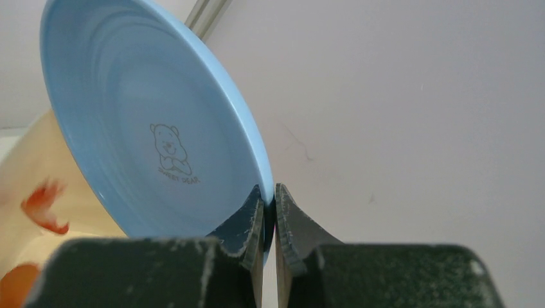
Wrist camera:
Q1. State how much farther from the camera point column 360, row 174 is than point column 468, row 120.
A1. 2.8 inches

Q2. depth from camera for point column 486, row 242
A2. 11.6 inches

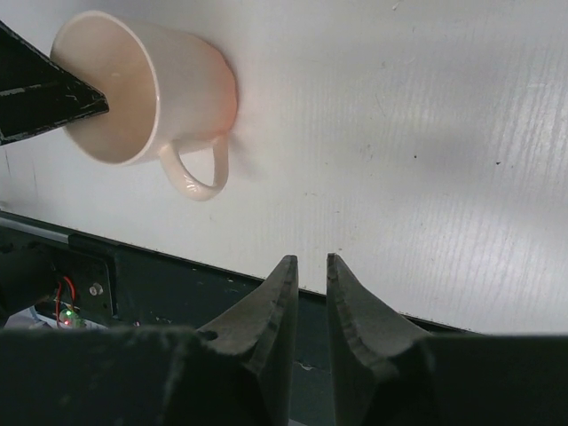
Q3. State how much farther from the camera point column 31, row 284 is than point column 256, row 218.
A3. 3.7 inches

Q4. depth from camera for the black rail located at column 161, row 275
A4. 15.0 inches

